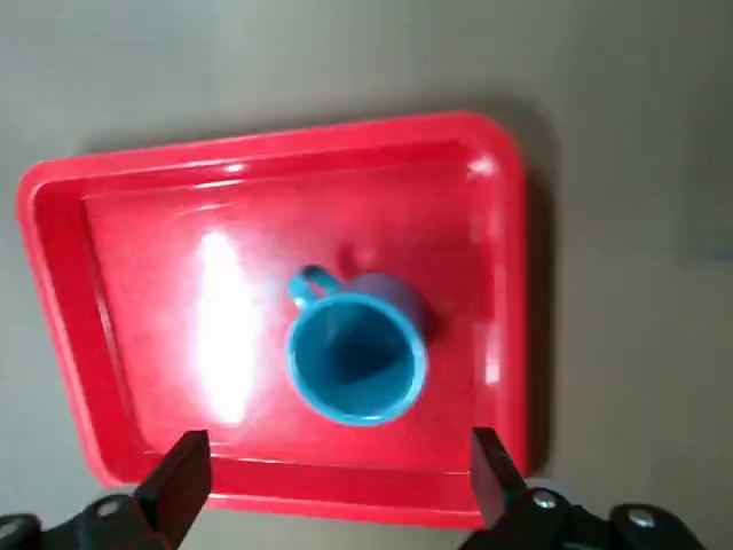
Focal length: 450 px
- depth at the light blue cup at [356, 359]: 0.297 meters.
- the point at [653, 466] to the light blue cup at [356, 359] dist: 0.207 meters.
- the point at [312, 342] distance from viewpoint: 0.261 meters.
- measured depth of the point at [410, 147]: 0.245 meters.
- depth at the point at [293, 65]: 0.272 meters.
